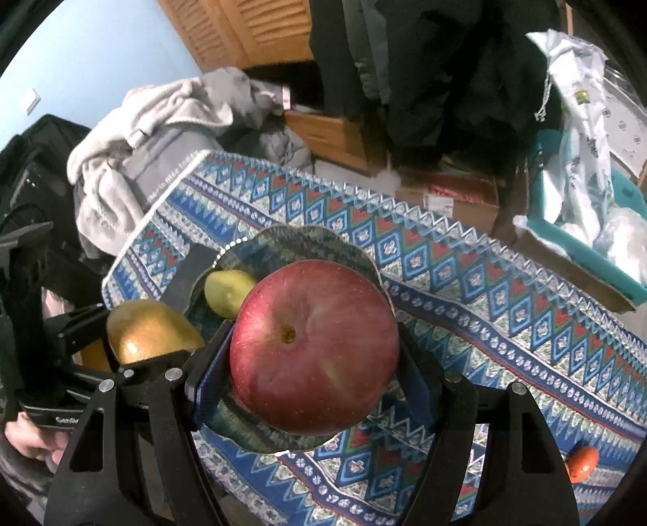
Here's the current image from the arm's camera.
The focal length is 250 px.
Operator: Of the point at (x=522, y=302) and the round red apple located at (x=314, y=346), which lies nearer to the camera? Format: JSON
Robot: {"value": "round red apple located at (x=314, y=346)"}
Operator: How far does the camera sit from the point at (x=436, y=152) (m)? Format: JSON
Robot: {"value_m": 0.626}
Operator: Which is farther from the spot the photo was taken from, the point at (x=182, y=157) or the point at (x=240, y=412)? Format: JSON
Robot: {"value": "point at (x=182, y=157)"}
